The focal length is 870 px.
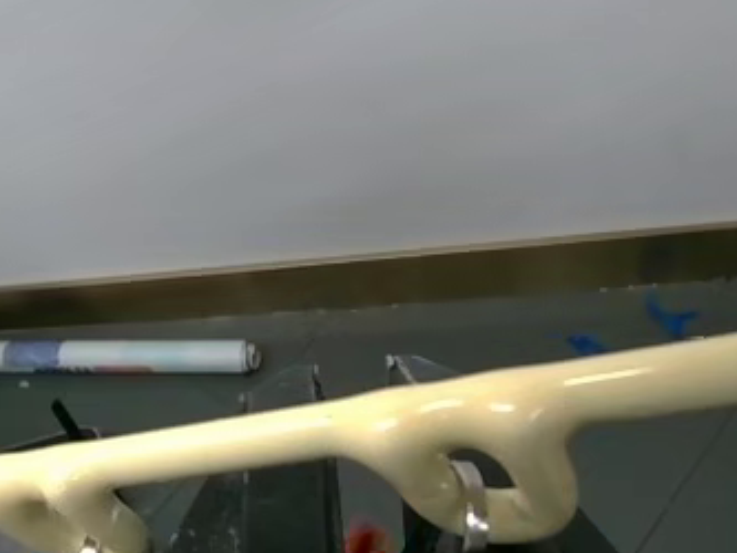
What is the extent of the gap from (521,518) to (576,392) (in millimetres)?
12

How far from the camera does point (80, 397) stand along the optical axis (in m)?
1.111

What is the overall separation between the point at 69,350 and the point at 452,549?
1.137m

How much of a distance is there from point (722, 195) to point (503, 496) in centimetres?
95.8

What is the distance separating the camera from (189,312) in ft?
3.740

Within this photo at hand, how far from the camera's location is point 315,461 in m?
0.071

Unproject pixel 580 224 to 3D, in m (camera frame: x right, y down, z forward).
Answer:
(0.233, -0.057, 0.991)

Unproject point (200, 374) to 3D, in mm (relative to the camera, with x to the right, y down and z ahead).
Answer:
(-218, 127, 1099)

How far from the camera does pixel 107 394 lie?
43.58 inches

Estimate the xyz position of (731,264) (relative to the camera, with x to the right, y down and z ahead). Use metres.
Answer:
(0.403, -0.013, 1.009)

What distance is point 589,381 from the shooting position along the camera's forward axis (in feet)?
0.206

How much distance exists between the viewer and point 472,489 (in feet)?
0.225

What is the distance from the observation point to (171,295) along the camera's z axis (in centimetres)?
111.7

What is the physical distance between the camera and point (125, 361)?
3.630ft

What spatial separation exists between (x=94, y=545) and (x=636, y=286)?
1.023 meters

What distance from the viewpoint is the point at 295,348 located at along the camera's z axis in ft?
3.544
